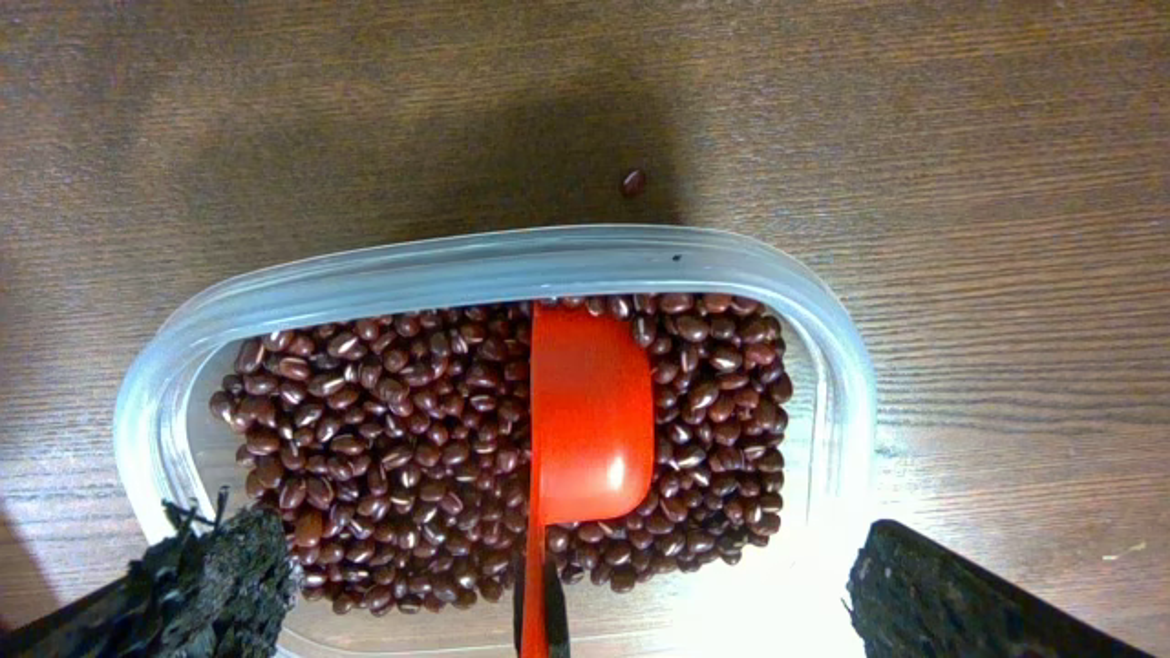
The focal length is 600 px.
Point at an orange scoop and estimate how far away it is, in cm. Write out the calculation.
Location: (591, 364)
Edges: (532, 481), (647, 485)
Size in the image = sqrt((647 - 532)^2 + (485 - 481)^2) = 115 px
True size: about 2.8 cm
Distance from the camera = focal length * true size / size in the image = 600 * 2.8 / 115 = 14.6 cm
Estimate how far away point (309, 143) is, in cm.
17.1
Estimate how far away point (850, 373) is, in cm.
12.0
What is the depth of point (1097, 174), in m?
0.182
